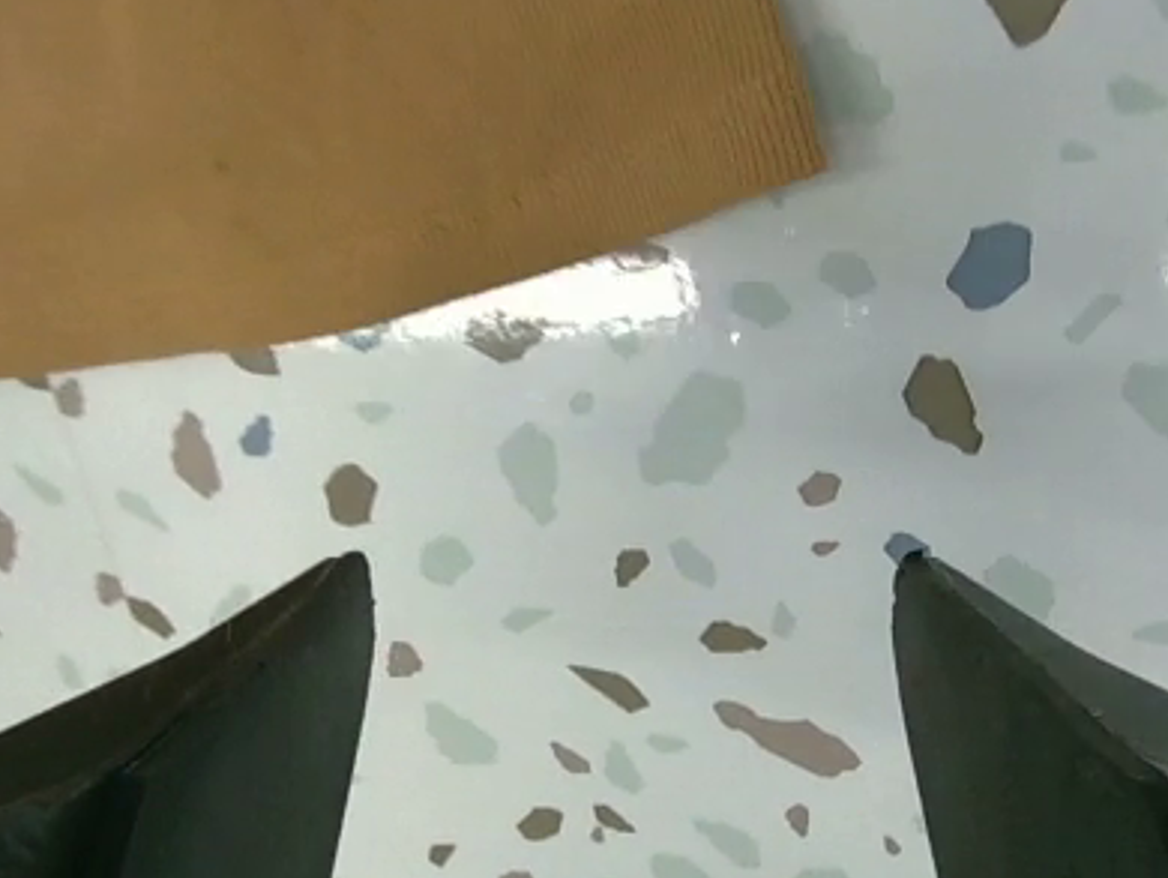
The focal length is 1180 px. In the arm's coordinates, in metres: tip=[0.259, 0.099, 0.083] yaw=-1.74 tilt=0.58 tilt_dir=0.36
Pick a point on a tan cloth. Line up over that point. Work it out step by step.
Tan cloth: pixel (109, 34)
Where the gripper would land: (763, 393)
Gap right in the picture ≈ -0.127 m
Gap up in the picture ≈ 0.061 m
Picture right, in the arm's axes = (cos(yaw), sin(yaw)) = (cos(-1.74), sin(-1.74)) = (-0.168, -0.986)
Picture up, in the arm's axes = (-sin(yaw), cos(yaw)) = (0.986, -0.168)
Move = gap right × picture right + gap up × picture up = -0.127 × (-0.168, -0.986) + 0.061 × (0.986, -0.168) = (0.081, 0.115) m
Goal = tip + move = (0.259, 0.099) + (0.081, 0.115) = (0.340, 0.214) m
Length of the move = √(0.081² + 0.115²) = 0.141 m
Lined up before moving (within 0.02 m)? 0.141 ≥ 0.02, so no
